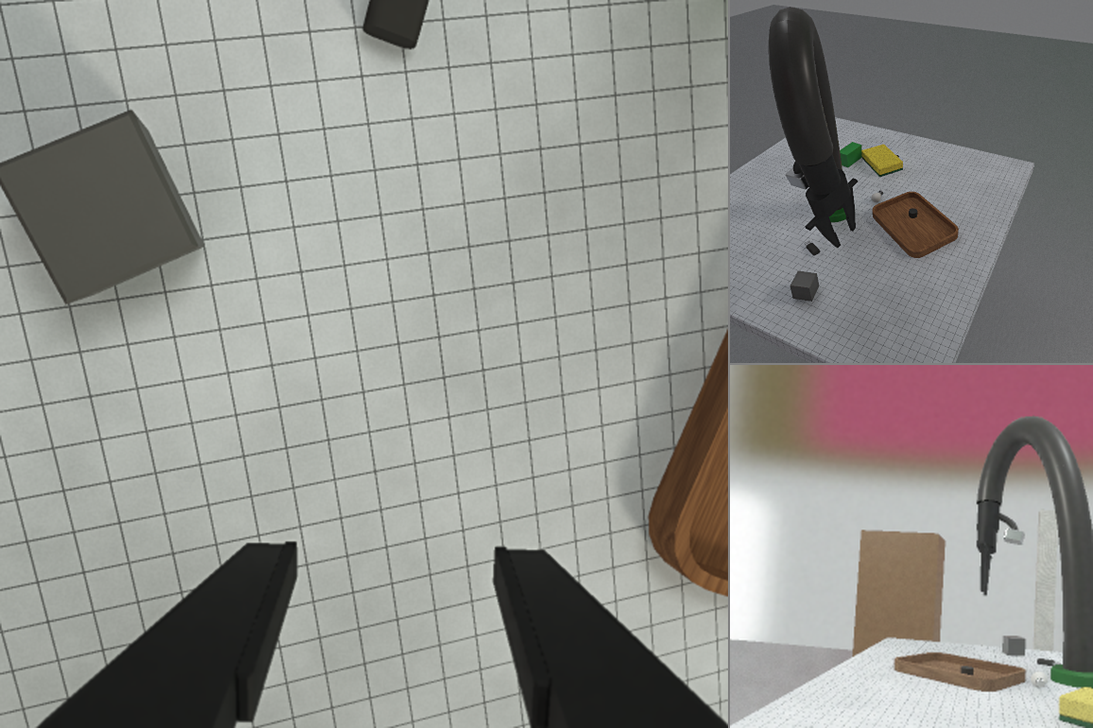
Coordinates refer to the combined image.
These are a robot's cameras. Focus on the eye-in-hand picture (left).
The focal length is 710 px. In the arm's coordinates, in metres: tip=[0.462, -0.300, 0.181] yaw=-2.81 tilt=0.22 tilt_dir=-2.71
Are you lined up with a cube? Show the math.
Cube: at (98, 207)
Where the gripper would land: (316, 401)
Gap right in the image: about -0.059 m
Gap up in the image: about 0.059 m
Image right, in the arm's axes = (cos(yaw), sin(yaw)) = (cos(-2.81), sin(-2.81)) = (-0.946, -0.326)
Image up, in the arm's axes = (-sin(yaw), cos(yaw)) = (0.326, -0.946)
Move = gap right * image right + gap up * image up = -0.059 * (-0.946, -0.326) + 0.059 * (0.326, -0.946) = (0.075, -0.037) m
Target = tip + move = (0.462, -0.300) + (0.075, -0.037) = (0.537, -0.337) m
Distance to move = sqrt(0.075^2 + (-0.037)^2) = 0.084 m
Lined up (within 0.02 m)? 0.084 >= 0.02, so no
